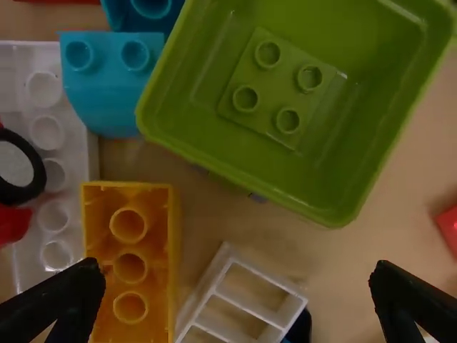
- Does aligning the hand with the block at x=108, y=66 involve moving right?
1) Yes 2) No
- 2
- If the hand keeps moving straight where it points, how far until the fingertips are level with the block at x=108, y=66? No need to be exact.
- 21 millimetres
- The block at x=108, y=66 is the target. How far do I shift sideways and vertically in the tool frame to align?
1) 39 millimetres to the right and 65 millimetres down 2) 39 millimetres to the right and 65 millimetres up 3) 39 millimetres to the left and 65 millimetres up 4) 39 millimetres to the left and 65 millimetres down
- 3
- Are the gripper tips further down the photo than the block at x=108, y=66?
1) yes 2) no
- 1
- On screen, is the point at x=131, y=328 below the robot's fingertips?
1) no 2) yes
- 2
